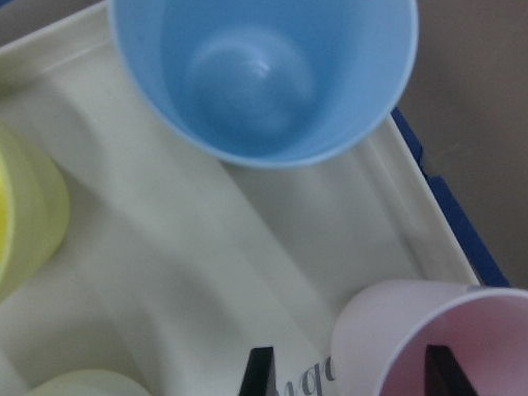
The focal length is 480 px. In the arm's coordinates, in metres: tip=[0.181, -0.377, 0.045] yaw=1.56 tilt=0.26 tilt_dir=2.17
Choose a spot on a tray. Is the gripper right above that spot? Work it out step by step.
Tray: at (289, 230)
Spot straight below the gripper: (350, 373)
Offset right in the picture ≈ -0.013 m
Offset up in the picture ≈ 0.047 m
Picture right, in the arm's axes = (cos(yaw), sin(yaw)) = (cos(1.56), sin(1.56)) = (0.011, 1.000)
Picture up, in the arm's axes = (-sin(yaw), cos(yaw)) = (-1.000, 0.011)
Move = offset right × picture right + offset up × picture up = -0.013 × (0.011, 1.000) + 0.047 × (-1.000, 0.011) = (-0.047, -0.012) m
Target = tip + move = (0.181, -0.377) + (-0.047, -0.012) = (0.134, -0.389) m
Distance to move = √((-0.047)² + (-0.012)²) = 0.049 m
Lined up (within 0.02 m)? 0.049 ≥ 0.02, so no
